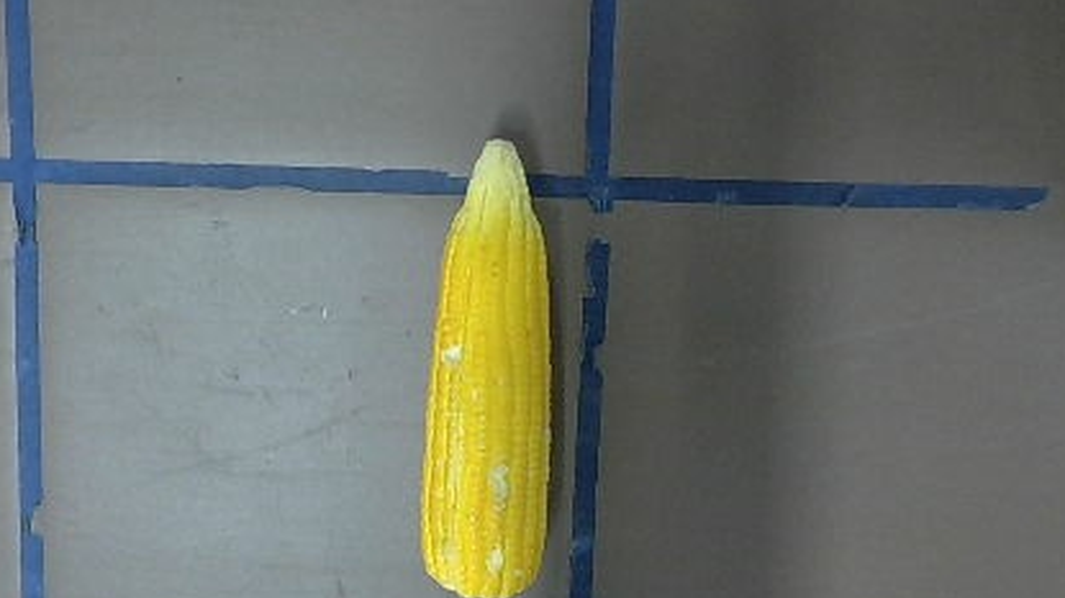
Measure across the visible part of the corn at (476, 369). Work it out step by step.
True span ≈ 4.8 cm
Edge pixels: (429, 367), (552, 373)
Apparent span = √((552 - 429)² + (373 - 367)²) = 123 px
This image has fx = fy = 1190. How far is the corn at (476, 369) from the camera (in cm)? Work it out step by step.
Depth = focal length × true span / apparent span = 1190 × 4.8 / 123 = 46.4 cm
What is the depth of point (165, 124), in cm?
48.6
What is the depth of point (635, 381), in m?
0.502
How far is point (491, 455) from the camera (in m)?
0.455
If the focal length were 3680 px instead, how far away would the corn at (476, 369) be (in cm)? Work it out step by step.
Depth = focal length × true span / apparent span = 3680 × 4.8 / 123 = 143.6 cm
